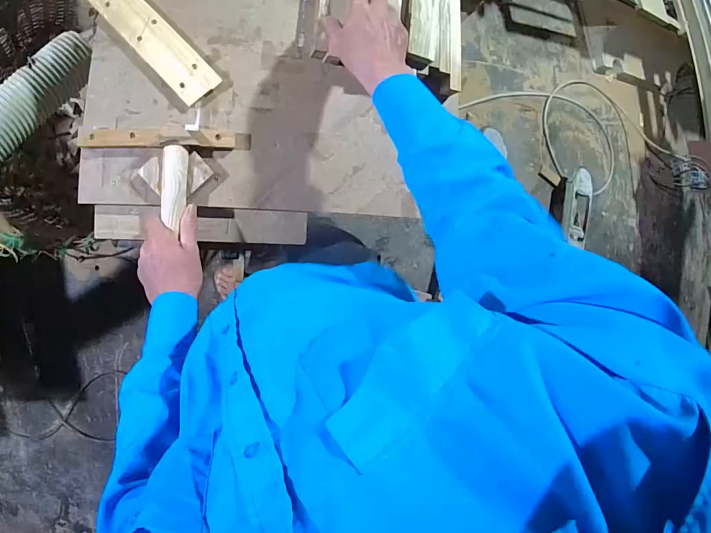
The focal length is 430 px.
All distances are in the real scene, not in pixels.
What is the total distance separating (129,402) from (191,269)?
8.00 inches

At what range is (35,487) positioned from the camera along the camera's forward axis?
128.9cm

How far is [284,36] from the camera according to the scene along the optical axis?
593mm

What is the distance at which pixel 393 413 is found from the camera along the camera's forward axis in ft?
0.760

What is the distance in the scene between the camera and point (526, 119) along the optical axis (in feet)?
5.575

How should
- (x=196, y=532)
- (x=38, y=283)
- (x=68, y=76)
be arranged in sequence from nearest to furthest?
(x=196, y=532) → (x=68, y=76) → (x=38, y=283)

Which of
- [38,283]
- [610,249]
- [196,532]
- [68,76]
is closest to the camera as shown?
[196,532]

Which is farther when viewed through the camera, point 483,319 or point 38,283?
point 38,283

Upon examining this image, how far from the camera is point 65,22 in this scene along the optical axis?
0.912 m

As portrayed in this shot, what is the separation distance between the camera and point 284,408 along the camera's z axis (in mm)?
280

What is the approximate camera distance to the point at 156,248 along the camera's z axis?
0.530m

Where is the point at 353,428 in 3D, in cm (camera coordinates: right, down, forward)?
(0.0, 9.4, 23.5)

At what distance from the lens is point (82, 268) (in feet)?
4.096

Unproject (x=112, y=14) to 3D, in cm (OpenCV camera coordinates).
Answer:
(-36.7, -39.9, 49.7)

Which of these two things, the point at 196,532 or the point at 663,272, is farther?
the point at 663,272

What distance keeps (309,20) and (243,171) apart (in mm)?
274

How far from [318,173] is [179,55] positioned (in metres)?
0.283

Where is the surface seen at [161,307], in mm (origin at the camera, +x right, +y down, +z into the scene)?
(-250, 54, 511)

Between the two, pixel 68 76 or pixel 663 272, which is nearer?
pixel 68 76

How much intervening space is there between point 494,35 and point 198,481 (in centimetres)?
192.5

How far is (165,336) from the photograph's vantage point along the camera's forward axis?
48.5 centimetres

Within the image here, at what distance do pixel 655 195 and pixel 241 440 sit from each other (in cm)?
250.4

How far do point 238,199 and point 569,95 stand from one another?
1.838 meters
